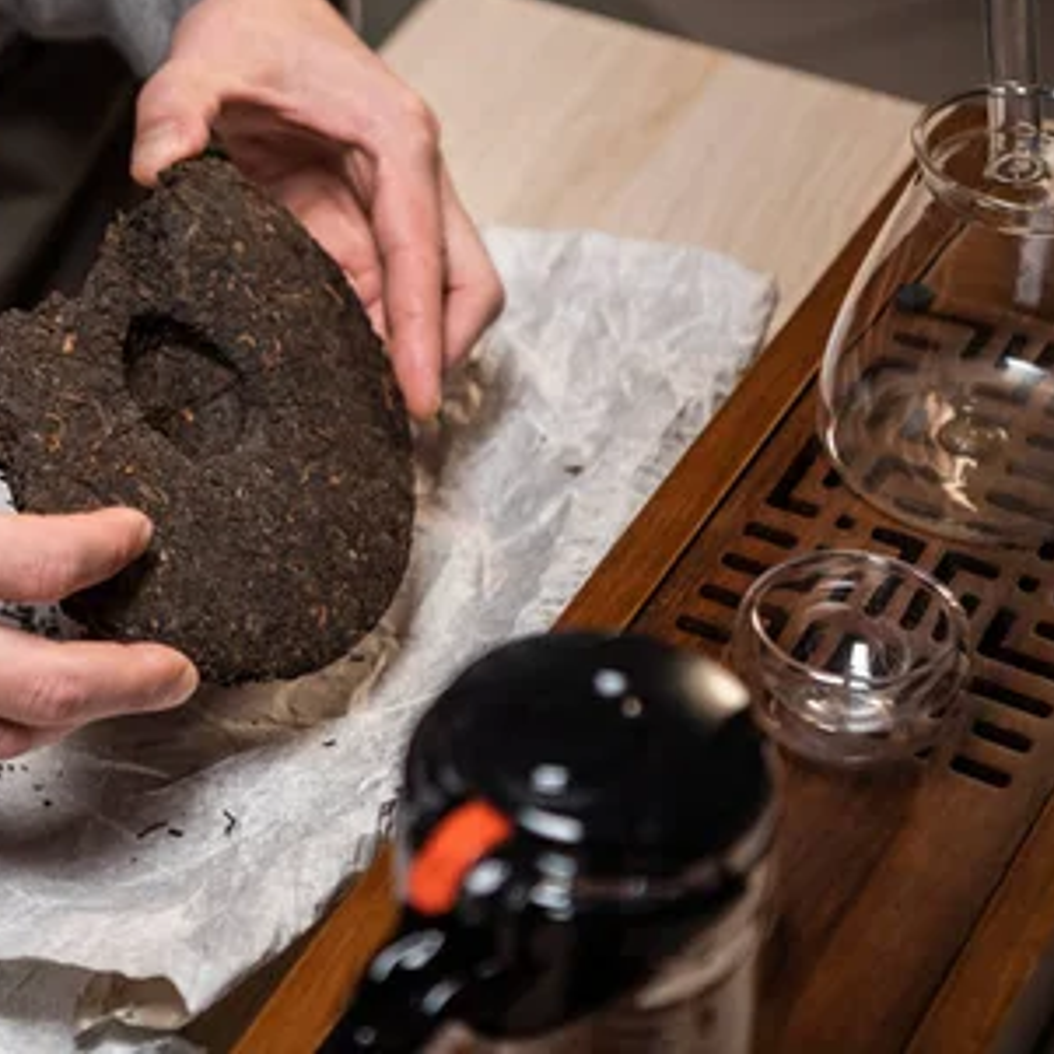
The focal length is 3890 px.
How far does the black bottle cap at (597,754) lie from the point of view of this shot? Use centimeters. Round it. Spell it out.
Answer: Ninety-one centimetres.
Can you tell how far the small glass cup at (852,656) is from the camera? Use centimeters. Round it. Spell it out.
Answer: One hundred fifteen centimetres.
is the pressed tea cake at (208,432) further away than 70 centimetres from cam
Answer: Yes.
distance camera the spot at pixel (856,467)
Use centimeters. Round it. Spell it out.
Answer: One hundred twenty-three centimetres.
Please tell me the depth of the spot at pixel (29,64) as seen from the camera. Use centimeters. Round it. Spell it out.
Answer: One hundred fifty-nine centimetres.
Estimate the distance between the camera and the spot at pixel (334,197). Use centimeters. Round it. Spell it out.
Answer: One hundred thirty-nine centimetres.
